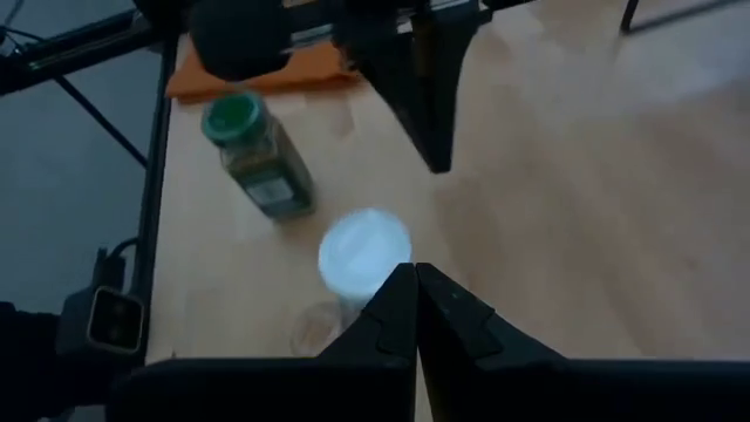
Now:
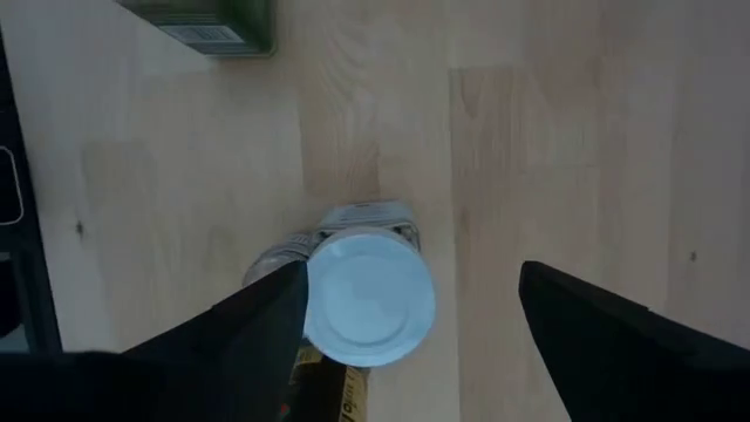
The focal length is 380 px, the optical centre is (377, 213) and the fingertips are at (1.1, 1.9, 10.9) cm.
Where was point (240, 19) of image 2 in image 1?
[289, 175]
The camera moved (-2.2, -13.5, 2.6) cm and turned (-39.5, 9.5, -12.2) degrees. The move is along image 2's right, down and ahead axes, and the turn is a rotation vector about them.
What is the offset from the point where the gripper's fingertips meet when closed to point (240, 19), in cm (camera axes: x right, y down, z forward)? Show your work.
Match in image 1: (289, 175)
Lens distortion: small
Without the rotation = (289, 175) rotated by (39.5, -9.5, 12.2) degrees = (213, -229)
Disparity in y = -229 − 19 = -248 px
Pixels from centre = -229 − 213 = -442 px
Depth = (focal length × move down − pixels from centre × move ahead) / disparity = (380 × (-13.5) − (-442) × 2.6) / (-248) = (-5130 − (-1149.2)) / (-248) = -3980.8 / (-248) = 16.1 cm
Right of the camera = (x − centre x) × depth / focal length = (240 − 377) × 16.1 / 380 = -5.8 cm
Down from the camera = (y − centre y) × depth / focal length = (19 − 213) × 16.1 / 380 = -8.2 cm
Offset = (right, down, depth) − fingertips = (-5.8, -8.2, 16.1) − (1.1, 1.9, 10.9) = (-6.9, -10.1, 5.2) cm
Between the fingers? no
